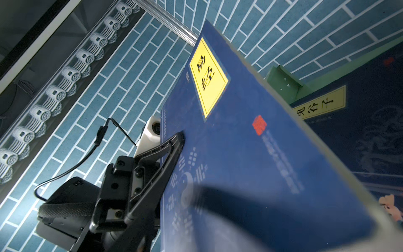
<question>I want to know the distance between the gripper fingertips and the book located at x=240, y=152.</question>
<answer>0.055 meters.</answer>
